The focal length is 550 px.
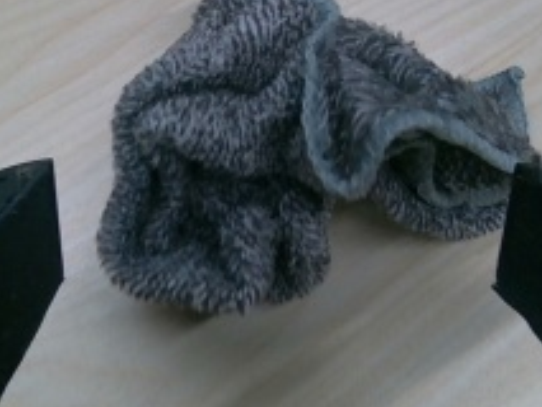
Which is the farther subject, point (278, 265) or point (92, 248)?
point (92, 248)

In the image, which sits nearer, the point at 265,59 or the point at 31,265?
the point at 31,265

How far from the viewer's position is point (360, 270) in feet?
0.58

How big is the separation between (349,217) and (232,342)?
55 millimetres

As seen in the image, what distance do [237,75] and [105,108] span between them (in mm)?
96

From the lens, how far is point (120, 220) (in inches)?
5.07

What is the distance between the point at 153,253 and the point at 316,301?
58 millimetres

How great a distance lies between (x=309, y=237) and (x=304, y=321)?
0.05m

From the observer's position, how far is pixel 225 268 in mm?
127

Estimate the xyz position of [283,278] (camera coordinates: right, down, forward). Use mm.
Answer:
(3, 18, 135)

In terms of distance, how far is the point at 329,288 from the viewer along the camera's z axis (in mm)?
173

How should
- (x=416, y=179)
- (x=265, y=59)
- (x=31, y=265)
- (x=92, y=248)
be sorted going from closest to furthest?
(x=31, y=265) → (x=265, y=59) → (x=416, y=179) → (x=92, y=248)

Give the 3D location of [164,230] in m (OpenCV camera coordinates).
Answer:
(-0.026, 0.006, 0.133)

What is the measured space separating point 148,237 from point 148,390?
0.05 meters

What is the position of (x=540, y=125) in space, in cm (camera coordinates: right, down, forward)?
(9.6, -2.8, 20.3)

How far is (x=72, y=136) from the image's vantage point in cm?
19.1

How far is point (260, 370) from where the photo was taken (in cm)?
16.1

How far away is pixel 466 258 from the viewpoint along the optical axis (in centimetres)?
17.9

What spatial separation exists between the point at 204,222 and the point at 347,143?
4.5cm

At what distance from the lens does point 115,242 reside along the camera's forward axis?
0.13 meters

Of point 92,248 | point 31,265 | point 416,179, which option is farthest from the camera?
point 92,248

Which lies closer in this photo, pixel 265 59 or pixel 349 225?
pixel 265 59

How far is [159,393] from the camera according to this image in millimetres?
157
